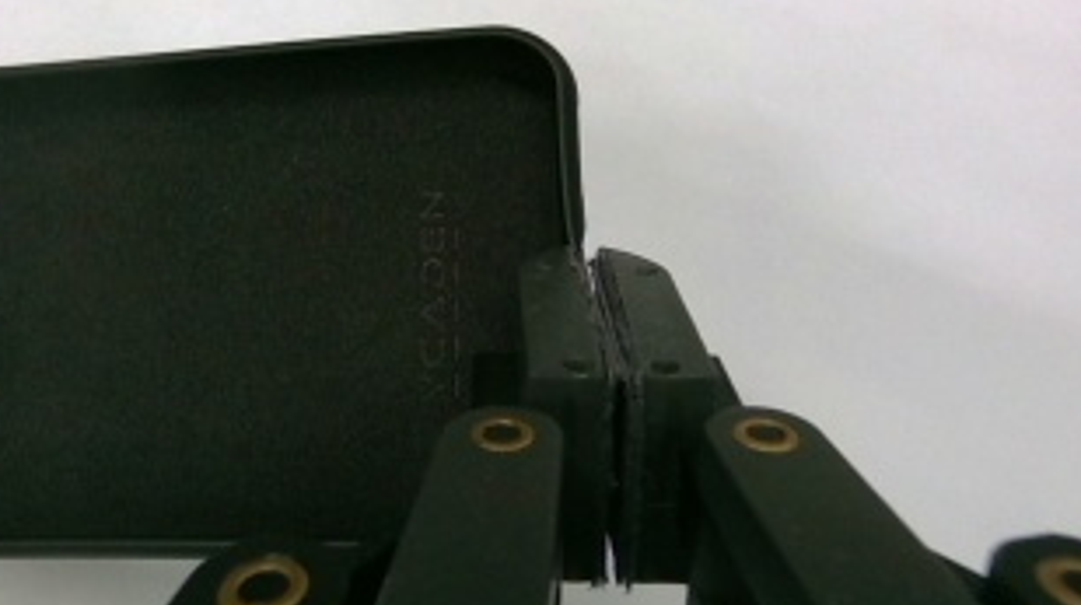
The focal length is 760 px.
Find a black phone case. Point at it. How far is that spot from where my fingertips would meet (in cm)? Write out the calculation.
Where the fingertips would meet: pixel (579, 309), depth ≈ 11.2 cm
Black phone case: pixel (162, 379), depth ≈ 10.0 cm
Forward = object depth − fingertip depth = 10.0 − 11.2 = -1.2 cm
Right of the fingertips ≈ -5.6 cm
Down from the fingertips ≈ 0.8 cm
Total distance = √(forward² + right² + down²) = √((-1.2)² + (-5.6)² + 0.8²) = 5.8 cm
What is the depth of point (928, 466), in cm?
17.2
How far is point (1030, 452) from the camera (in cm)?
17.2
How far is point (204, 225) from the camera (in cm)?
10.3
